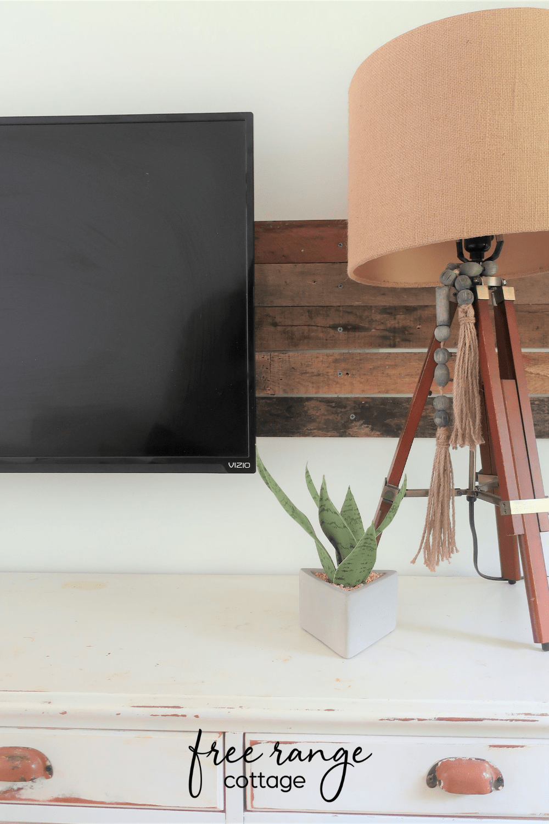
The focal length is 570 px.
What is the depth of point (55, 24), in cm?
79.4
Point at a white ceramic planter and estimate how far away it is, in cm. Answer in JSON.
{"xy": [348, 611], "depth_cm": 55.6}
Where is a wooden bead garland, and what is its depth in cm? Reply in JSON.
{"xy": [441, 463], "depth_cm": 62.9}
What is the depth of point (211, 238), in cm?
72.6
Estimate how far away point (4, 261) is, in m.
0.74
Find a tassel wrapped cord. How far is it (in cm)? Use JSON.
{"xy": [466, 385], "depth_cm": 60.9}
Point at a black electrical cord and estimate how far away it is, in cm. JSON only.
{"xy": [476, 543], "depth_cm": 67.4}
